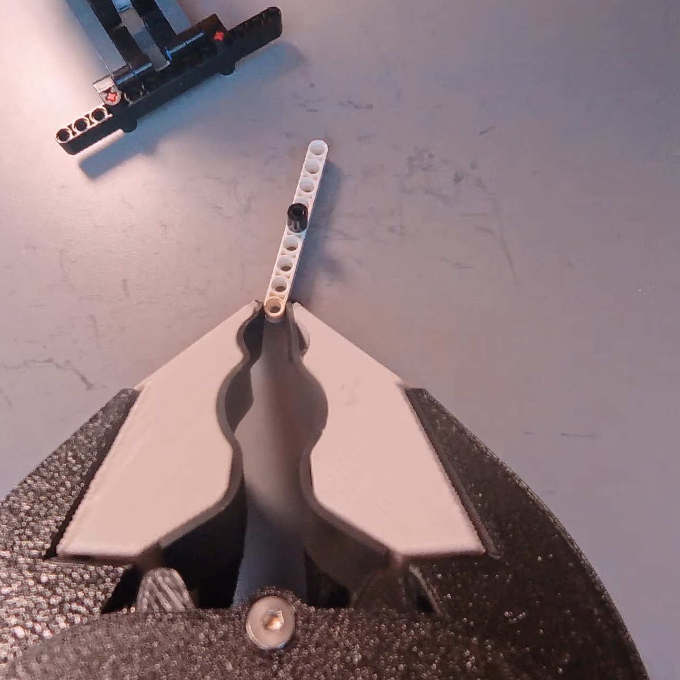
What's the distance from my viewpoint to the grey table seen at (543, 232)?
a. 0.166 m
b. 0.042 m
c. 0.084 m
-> a. 0.166 m
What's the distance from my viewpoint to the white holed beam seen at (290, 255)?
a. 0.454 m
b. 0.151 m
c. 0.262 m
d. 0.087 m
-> b. 0.151 m
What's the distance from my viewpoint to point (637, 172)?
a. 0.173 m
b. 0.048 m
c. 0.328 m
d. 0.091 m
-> a. 0.173 m
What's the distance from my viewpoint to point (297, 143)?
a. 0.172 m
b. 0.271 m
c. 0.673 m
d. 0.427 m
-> a. 0.172 m
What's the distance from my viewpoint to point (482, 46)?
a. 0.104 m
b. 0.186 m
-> b. 0.186 m
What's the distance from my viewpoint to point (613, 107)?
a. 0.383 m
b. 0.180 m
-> b. 0.180 m
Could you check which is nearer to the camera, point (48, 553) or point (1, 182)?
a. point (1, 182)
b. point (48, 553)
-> b. point (48, 553)
